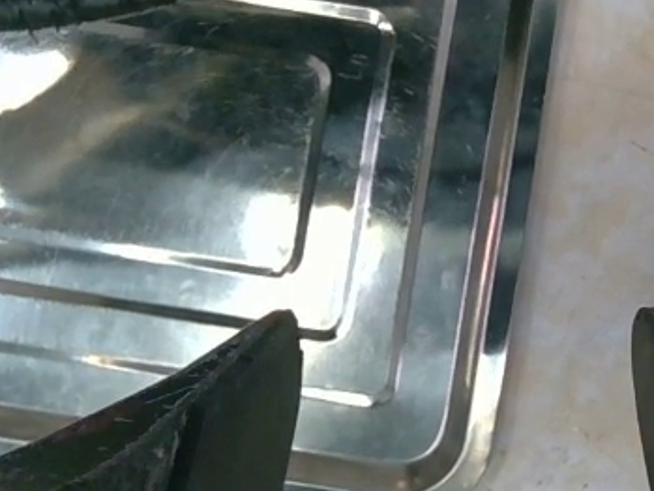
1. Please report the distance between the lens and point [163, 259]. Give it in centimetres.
About 33.7 centimetres from the camera.
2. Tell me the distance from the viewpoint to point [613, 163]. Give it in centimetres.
That's 30.7 centimetres.
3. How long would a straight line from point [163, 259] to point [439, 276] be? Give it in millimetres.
108 millimetres or so.
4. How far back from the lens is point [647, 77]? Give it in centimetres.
Maybe 30.4 centimetres.
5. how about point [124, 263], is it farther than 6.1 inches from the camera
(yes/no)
yes
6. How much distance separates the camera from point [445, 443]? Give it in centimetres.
32.0 centimetres.
